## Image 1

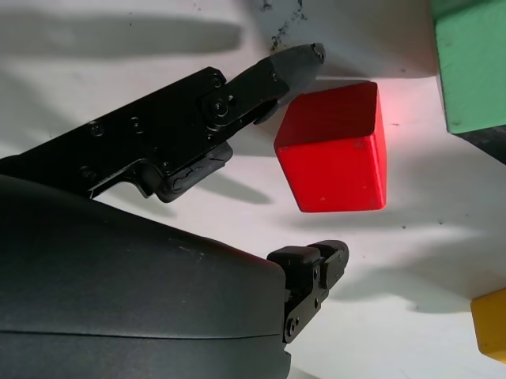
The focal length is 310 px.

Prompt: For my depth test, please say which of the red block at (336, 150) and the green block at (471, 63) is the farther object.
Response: The red block.

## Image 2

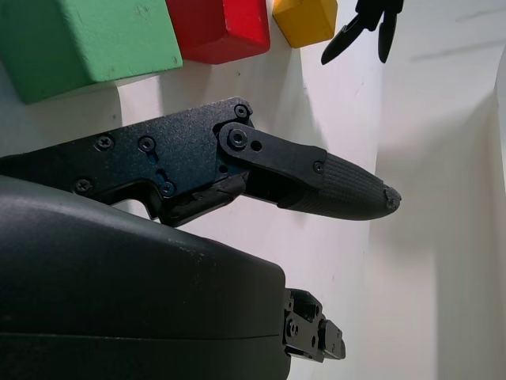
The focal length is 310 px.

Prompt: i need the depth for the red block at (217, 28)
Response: 15.8 cm.

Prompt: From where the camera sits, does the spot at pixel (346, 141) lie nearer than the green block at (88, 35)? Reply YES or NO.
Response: NO.

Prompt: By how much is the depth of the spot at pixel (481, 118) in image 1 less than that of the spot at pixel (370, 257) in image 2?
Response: 51.5 cm.

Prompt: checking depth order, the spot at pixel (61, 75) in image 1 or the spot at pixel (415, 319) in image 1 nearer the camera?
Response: The spot at pixel (61, 75) in image 1.

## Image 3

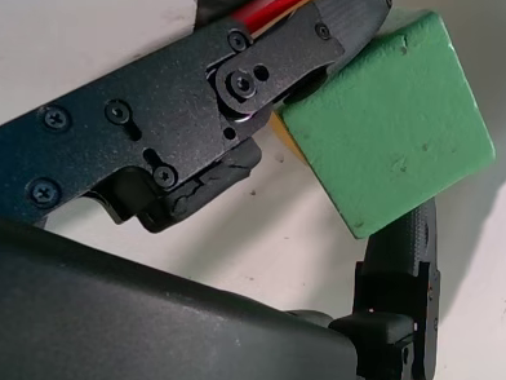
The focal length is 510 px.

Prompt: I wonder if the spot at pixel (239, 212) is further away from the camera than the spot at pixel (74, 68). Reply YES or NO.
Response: YES.

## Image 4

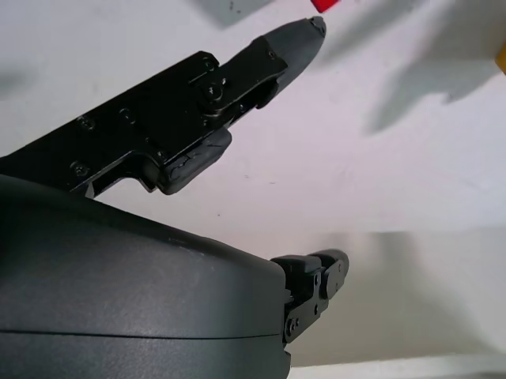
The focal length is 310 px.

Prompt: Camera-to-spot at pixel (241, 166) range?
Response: 43.0 cm.

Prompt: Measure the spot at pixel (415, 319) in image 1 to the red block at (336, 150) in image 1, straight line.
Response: 29.4 cm.

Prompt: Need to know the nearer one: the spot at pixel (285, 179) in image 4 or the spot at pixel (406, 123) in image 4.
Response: The spot at pixel (406, 123) in image 4.

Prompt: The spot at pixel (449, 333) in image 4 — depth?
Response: 61.6 cm.

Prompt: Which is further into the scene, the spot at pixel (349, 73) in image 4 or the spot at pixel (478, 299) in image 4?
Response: The spot at pixel (478, 299) in image 4.

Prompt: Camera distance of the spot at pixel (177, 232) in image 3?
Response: 29.3 cm.

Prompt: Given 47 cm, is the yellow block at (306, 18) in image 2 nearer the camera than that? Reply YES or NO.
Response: YES.

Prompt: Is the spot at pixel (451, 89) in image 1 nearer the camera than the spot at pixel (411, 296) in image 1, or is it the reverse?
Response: The spot at pixel (451, 89) in image 1.

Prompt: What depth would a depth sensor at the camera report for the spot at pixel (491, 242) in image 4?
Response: 68.5 cm.

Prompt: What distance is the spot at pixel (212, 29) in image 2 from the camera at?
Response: 16.0 cm.

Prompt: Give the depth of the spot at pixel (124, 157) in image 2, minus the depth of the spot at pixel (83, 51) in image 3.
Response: -18.2 cm.

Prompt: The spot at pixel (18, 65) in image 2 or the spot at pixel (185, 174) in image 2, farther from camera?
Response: The spot at pixel (18, 65) in image 2.

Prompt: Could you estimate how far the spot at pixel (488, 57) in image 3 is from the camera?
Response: 29.2 cm.

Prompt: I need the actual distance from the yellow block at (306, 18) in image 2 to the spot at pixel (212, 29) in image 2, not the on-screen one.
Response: 17.1 cm.

